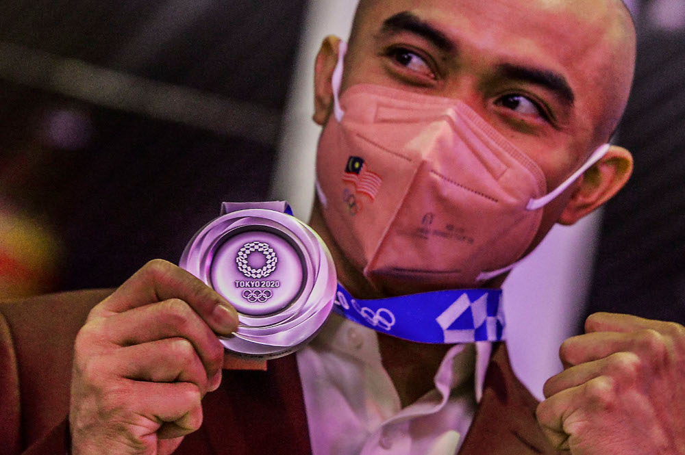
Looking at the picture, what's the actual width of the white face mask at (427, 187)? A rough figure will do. approx. 144 mm
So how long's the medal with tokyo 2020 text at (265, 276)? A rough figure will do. approx. 81 mm
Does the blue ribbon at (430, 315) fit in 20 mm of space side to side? nope
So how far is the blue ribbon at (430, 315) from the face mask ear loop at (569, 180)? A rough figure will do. approx. 136 mm
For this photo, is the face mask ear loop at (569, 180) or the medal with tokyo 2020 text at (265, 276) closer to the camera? the medal with tokyo 2020 text
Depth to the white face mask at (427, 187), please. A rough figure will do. approx. 598 mm
